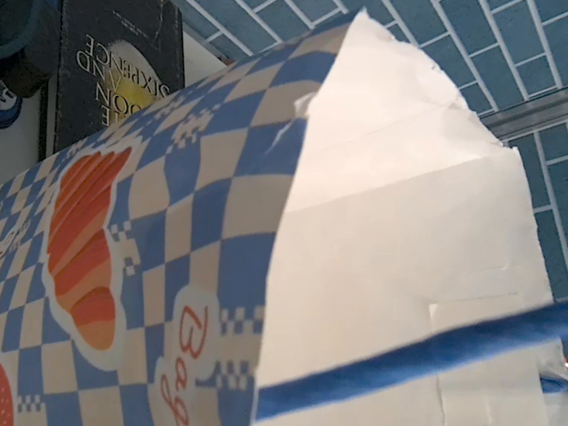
* **pixel [5, 31] z distance from camera:** 31.1cm.
* **pixel [83, 78] depth from viewpoint:** 38.4cm.
* **pixel [475, 197] / pixel [108, 5] distance:** 33.2cm.
* **pixel [278, 214] distance to camera:** 8.4cm.
